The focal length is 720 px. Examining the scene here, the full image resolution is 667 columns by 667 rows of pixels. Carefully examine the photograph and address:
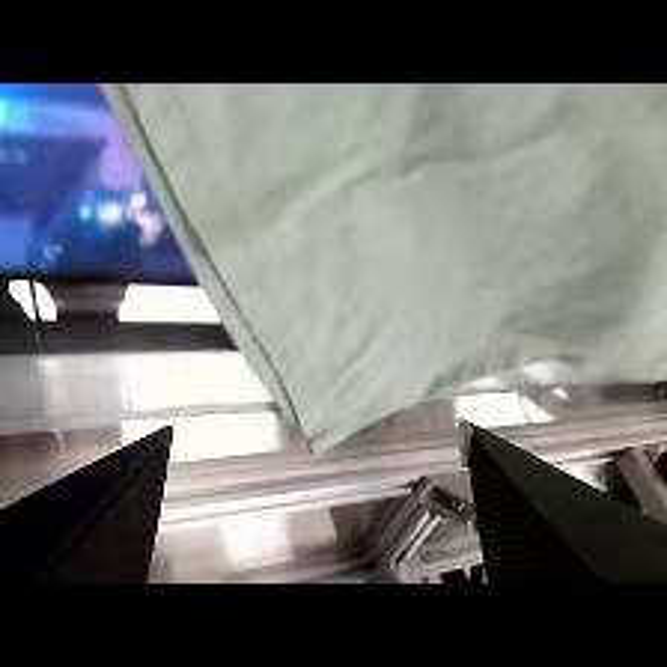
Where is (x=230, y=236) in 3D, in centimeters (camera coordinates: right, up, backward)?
(-3.2, 4.3, -28.5)

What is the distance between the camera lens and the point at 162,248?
26.8cm

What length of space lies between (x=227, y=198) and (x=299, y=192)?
0.099 feet

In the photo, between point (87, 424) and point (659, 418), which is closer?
point (87, 424)

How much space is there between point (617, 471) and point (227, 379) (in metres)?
0.353

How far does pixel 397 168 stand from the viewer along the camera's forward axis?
0.294 meters

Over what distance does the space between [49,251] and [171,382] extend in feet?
0.280

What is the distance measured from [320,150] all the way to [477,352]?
168mm

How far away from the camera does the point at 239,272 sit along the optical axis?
0.299 m

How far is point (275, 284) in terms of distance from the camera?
309 millimetres

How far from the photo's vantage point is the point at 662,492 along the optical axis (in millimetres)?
527

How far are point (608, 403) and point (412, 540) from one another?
16.4cm

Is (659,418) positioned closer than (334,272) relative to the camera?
No

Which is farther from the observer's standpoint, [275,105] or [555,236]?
[555,236]

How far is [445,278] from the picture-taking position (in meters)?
0.346

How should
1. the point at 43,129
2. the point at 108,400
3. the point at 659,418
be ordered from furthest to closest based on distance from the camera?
the point at 659,418
the point at 108,400
the point at 43,129

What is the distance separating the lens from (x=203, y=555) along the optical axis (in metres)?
0.422

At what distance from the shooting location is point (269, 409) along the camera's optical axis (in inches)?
13.79

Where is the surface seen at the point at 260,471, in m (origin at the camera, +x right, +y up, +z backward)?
(-0.027, -0.068, -0.382)

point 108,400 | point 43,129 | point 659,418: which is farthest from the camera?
point 659,418

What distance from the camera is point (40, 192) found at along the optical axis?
0.773 feet

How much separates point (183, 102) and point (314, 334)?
0.133 m

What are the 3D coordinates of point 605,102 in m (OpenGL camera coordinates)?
(0.127, 0.105, -0.308)
